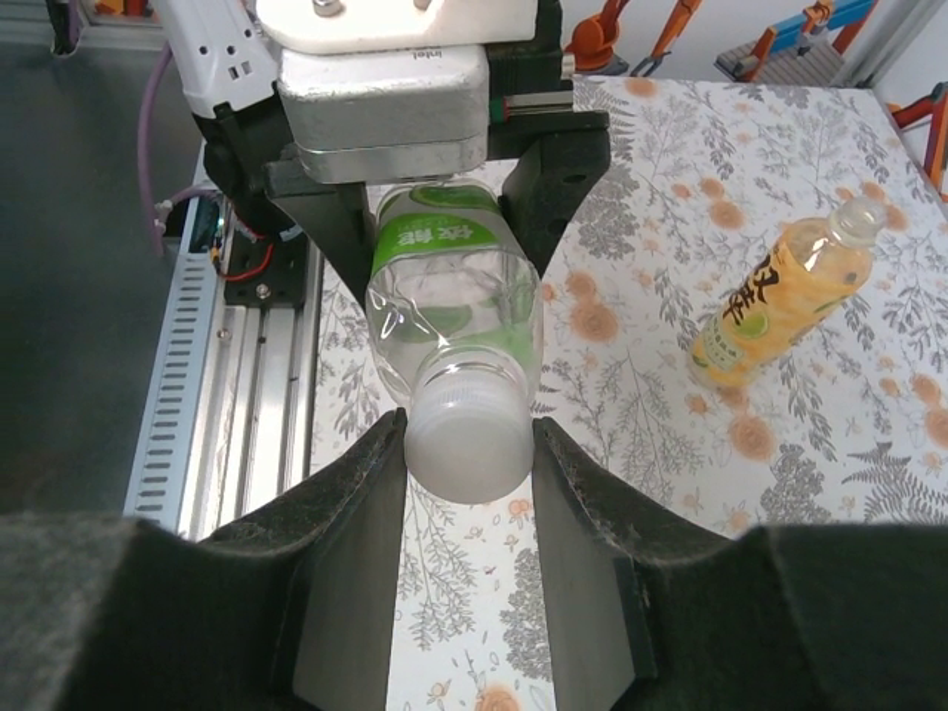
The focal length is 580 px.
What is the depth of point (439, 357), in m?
0.17
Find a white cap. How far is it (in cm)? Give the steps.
Pixel: (468, 436)
Edges: (468, 371), (468, 504)
Apparent size = 504 − 371 = 133 px
Real size ≈ 3.3 cm
Depth = focal length × real size / apparent size = 580 × 3.3 / 133 = 14.4 cm
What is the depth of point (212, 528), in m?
0.43
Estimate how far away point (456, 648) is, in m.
0.41
